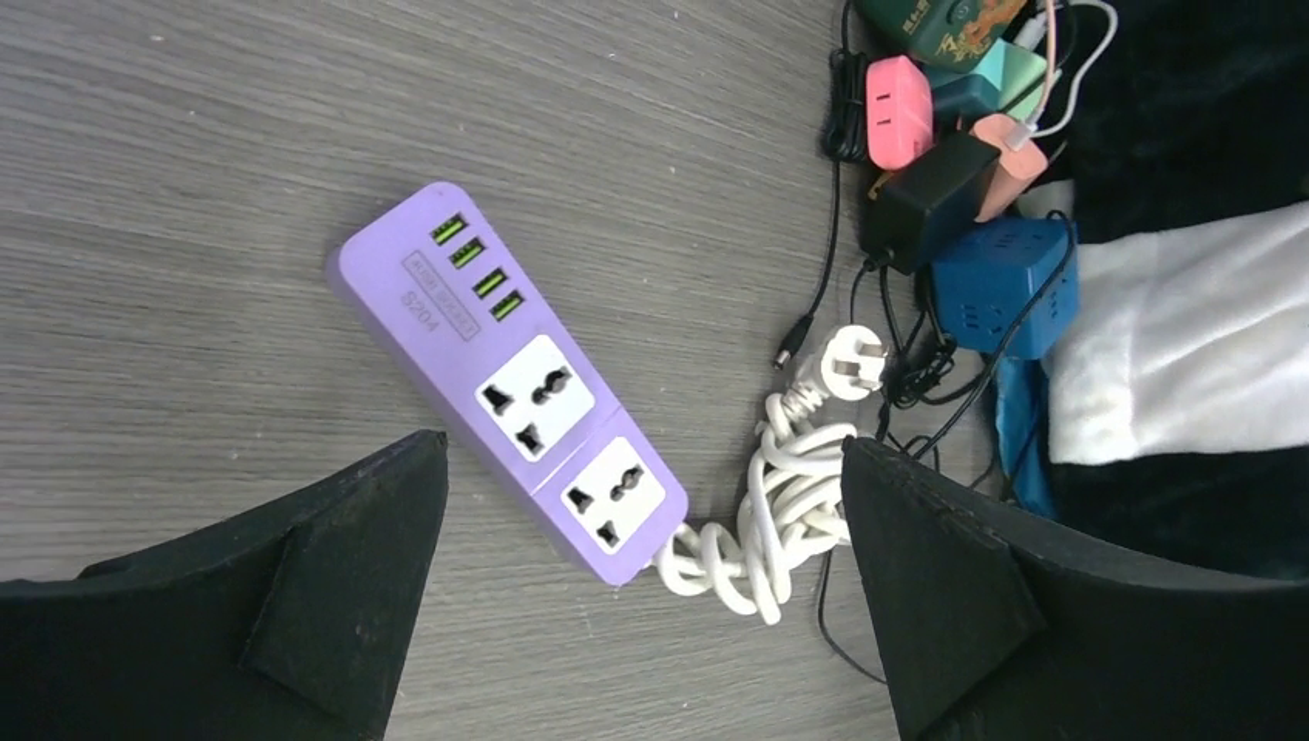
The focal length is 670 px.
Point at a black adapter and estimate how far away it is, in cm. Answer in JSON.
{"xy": [920, 207], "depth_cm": 32.9}
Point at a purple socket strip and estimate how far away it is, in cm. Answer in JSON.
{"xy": [434, 284], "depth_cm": 21.4}
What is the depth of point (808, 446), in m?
0.308
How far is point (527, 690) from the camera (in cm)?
26.8
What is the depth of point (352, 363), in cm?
23.0
